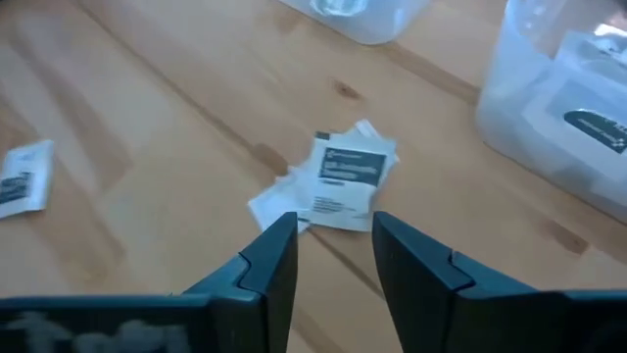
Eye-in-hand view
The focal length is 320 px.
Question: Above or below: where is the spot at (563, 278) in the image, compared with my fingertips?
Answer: below

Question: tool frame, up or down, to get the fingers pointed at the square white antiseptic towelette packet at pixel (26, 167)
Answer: down

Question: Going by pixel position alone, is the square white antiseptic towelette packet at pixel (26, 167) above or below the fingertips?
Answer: above

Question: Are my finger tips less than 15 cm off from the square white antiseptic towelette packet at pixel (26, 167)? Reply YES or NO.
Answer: NO

